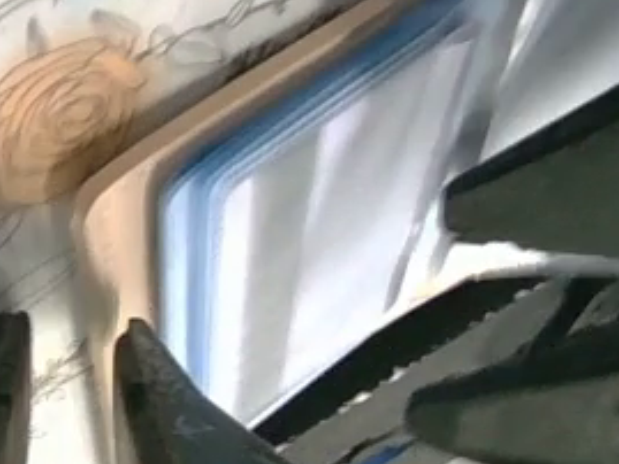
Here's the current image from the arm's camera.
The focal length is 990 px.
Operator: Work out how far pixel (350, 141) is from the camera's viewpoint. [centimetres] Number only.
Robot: 16
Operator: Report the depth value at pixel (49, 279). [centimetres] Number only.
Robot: 14
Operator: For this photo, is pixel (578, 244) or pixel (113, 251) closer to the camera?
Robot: pixel (113, 251)
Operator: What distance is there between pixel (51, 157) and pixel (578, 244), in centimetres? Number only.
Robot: 11
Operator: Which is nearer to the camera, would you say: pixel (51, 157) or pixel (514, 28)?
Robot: pixel (51, 157)
